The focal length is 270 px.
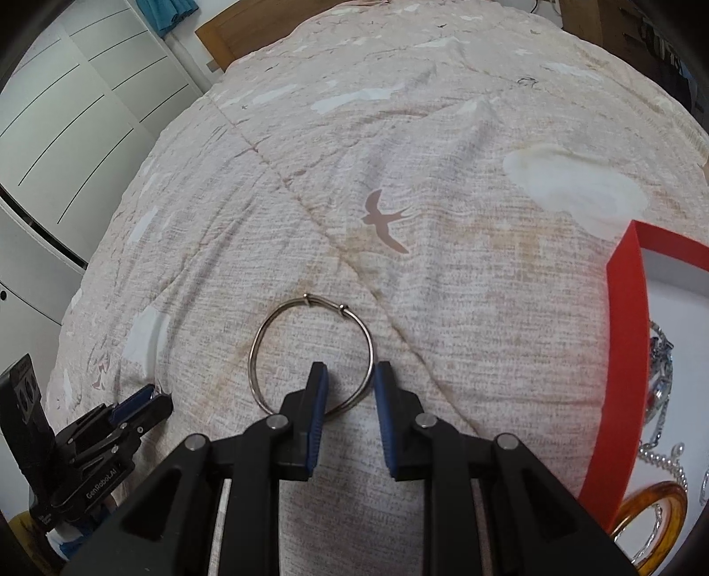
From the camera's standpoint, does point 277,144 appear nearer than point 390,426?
No

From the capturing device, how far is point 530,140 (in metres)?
0.140

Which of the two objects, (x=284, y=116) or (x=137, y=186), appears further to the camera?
(x=137, y=186)

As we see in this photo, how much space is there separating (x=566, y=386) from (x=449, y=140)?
6.90 inches

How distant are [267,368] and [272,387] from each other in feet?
0.037

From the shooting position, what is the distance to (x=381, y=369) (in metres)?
0.110

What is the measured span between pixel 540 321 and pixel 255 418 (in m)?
0.145

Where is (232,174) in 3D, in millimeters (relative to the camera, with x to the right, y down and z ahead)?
(-134, -140, 265)

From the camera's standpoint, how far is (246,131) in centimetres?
34.0

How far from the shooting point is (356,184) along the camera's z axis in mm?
174

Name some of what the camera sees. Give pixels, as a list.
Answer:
- amber bangle (652,527)
- thin silver bangle (309,354)
- red jewelry box (623,354)

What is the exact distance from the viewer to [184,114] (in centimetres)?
77.2

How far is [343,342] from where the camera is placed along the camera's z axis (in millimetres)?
128

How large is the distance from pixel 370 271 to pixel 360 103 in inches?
9.06

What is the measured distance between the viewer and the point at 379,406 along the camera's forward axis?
95mm

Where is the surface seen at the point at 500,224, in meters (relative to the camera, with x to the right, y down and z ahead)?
(0.078, -0.038, 0.123)

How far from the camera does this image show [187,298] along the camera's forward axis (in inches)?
7.42

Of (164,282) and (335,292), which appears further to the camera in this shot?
(164,282)
